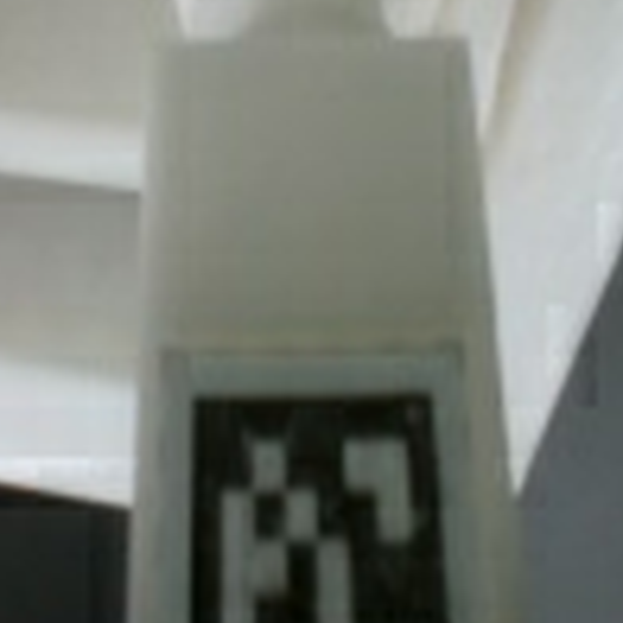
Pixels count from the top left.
1. Please verify whether the lens is less than 20in from the spot at (556, 556). (Y/N)
Y.
2. What's the range from the camera to the spot at (3, 460) (inches)?
~6.5in.
3. How far into the scene is the spot at (613, 499), counting from the camera (inches)?
~9.0in.
4. Compute the depth of the spot at (15, 575) in camera coordinates. Give it in inches.
~9.6in.
